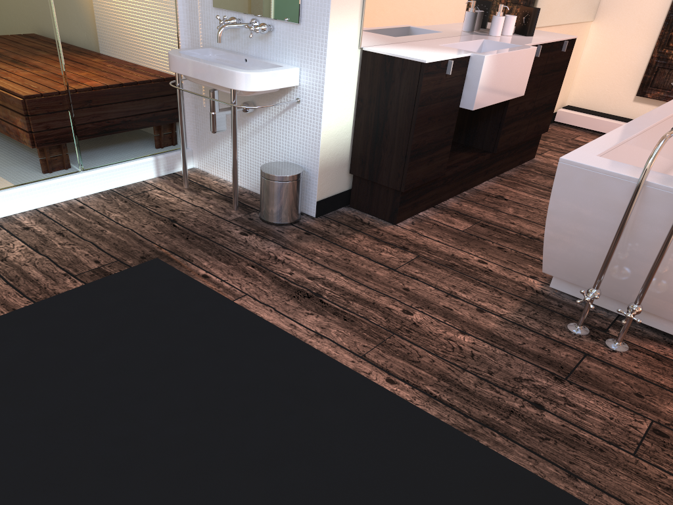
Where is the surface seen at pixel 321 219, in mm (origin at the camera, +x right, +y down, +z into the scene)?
(-80, -304, 3132)

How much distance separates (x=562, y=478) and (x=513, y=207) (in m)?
2.07

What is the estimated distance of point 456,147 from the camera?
3749mm

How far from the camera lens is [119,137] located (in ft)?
10.5

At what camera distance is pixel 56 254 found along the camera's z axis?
260 centimetres

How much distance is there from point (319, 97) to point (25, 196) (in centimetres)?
155

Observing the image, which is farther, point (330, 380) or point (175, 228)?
point (175, 228)

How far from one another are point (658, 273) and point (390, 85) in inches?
57.4

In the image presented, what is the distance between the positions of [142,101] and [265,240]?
3.74 ft

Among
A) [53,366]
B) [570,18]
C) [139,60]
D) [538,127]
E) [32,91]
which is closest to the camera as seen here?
[53,366]

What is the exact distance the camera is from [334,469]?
677 mm

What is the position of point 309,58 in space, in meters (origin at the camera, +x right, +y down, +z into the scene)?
(-0.13, -1.03, 2.76)

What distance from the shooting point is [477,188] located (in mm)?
3717

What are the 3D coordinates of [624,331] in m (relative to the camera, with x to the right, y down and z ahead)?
(1.11, 0.21, 2.25)

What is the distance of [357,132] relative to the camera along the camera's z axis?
3.05m

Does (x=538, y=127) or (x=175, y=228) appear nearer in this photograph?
(x=175, y=228)

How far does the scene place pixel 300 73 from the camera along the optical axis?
2.83 m

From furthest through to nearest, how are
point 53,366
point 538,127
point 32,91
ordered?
point 538,127 → point 32,91 → point 53,366

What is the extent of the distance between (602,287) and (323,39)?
1.64 m

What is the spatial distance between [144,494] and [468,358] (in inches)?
66.5

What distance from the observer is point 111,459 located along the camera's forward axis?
66cm

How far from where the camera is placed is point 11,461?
0.65 metres

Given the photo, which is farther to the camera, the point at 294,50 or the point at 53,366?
the point at 294,50
